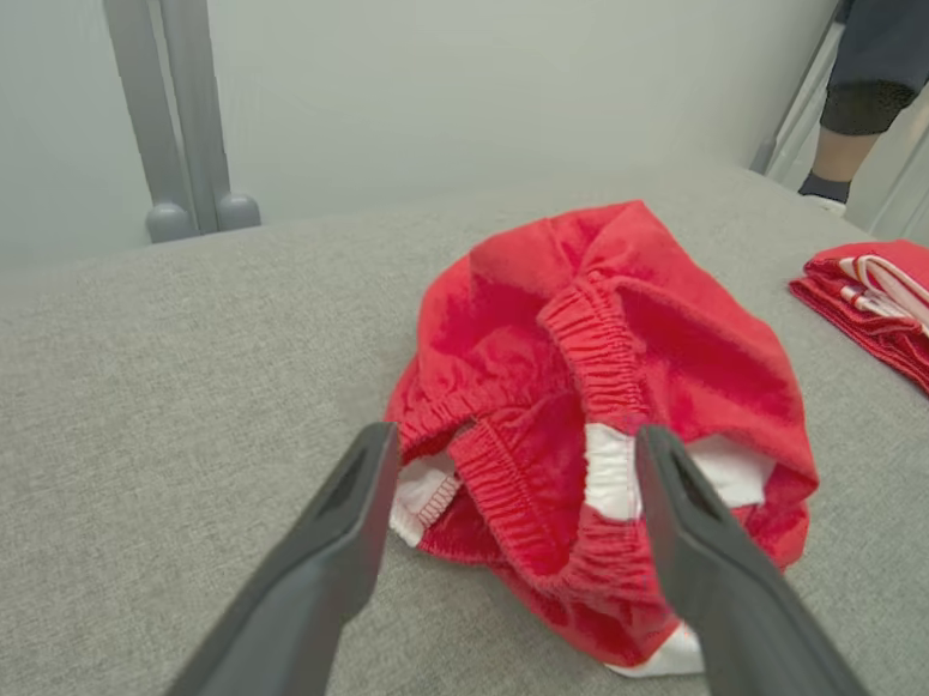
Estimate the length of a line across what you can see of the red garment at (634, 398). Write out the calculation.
Real span ≈ 12.2 cm
Opposite edges: (486, 564), (727, 295)
Span in pixels = √((727 - 486)² + (564 - 295)²) = 361 px
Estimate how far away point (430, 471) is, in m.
0.201
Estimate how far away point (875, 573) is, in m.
0.251
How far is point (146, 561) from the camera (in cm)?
19.2
